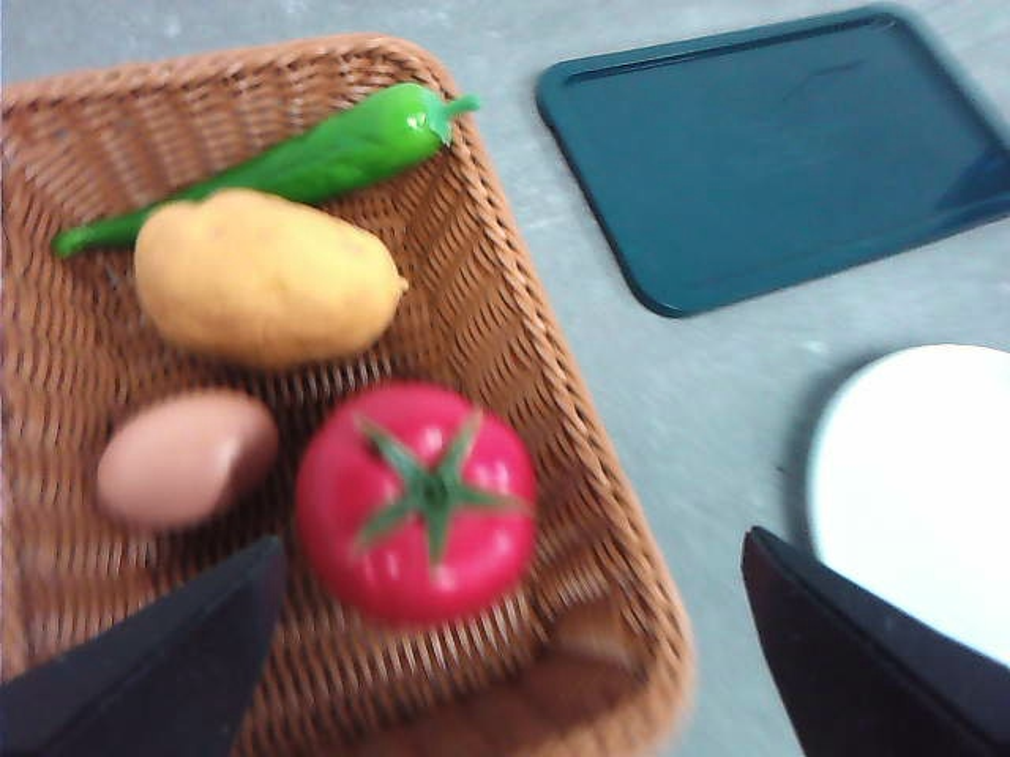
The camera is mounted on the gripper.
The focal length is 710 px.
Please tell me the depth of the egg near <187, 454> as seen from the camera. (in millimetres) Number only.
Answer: 244
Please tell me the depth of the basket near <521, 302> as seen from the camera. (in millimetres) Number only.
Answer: 271
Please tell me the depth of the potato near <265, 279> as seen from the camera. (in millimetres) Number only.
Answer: 253
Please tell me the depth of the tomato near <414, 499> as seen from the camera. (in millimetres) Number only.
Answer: 218
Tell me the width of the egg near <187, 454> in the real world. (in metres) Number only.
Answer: 0.042
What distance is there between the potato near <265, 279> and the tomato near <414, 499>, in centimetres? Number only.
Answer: 9.8
